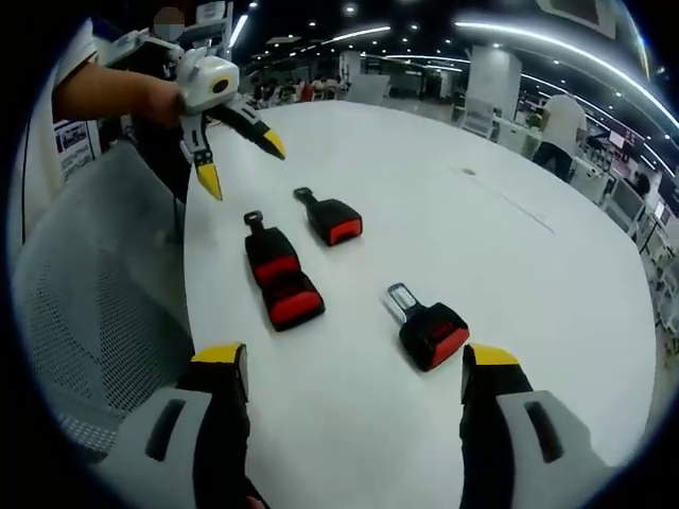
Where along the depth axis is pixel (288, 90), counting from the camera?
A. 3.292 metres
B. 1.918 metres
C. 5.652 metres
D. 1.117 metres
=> A. 3.292 metres
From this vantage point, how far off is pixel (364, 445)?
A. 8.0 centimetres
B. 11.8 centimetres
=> B. 11.8 centimetres
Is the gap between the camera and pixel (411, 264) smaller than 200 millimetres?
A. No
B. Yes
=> A. No
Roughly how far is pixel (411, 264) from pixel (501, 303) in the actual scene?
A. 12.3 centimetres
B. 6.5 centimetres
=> A. 12.3 centimetres
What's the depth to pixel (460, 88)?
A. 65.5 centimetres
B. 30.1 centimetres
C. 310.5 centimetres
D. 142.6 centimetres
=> C. 310.5 centimetres
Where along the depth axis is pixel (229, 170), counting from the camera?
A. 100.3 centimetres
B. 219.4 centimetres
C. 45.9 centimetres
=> C. 45.9 centimetres
